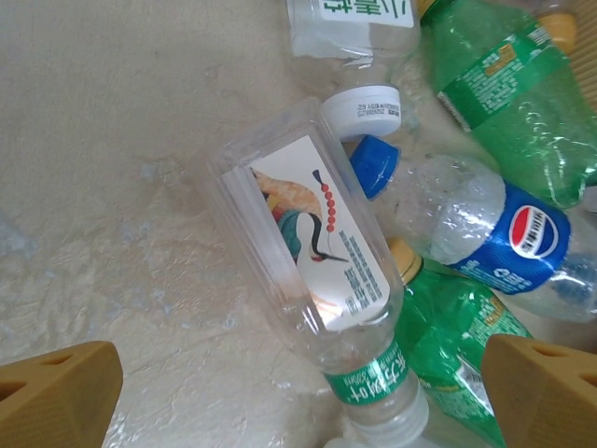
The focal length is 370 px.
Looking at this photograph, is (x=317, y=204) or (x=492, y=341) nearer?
(x=492, y=341)

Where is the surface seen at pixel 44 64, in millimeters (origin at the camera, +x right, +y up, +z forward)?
(-117, 73, 167)

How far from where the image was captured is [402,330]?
190mm

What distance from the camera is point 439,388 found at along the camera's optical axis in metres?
0.185

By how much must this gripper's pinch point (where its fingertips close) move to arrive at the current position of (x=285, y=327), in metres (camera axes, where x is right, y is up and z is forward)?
(-0.004, -0.007, 0.049)

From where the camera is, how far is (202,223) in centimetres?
18.4

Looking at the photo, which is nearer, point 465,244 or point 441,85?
point 465,244

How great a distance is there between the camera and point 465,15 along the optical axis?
211 millimetres

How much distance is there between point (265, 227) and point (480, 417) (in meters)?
0.153

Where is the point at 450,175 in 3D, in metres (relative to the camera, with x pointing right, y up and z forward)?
(0.078, 0.024, 0.183)

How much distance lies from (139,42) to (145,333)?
0.144 metres

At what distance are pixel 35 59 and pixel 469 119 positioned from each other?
0.769 feet

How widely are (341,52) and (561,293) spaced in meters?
0.170

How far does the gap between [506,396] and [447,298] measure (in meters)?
0.115

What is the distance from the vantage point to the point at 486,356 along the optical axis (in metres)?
0.092

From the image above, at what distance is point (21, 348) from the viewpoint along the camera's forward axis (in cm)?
15.5

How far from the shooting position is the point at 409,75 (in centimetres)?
23.3

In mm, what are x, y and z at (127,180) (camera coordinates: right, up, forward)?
(-81, 20, 175)

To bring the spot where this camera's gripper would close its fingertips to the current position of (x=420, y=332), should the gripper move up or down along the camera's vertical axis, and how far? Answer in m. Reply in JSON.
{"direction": "down", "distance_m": 0.024}

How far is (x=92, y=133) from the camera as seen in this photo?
172 mm

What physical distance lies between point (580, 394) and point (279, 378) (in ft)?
0.490

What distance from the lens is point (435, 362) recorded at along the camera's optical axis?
7.22 inches

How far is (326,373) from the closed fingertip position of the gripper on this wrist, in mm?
83

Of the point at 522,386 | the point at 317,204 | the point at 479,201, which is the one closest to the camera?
the point at 522,386

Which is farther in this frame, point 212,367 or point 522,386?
point 212,367

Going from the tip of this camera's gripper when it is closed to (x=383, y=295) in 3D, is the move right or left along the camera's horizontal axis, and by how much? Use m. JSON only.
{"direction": "right", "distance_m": 0.035}

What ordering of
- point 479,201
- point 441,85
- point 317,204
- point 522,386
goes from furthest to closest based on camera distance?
point 441,85 → point 479,201 → point 317,204 → point 522,386
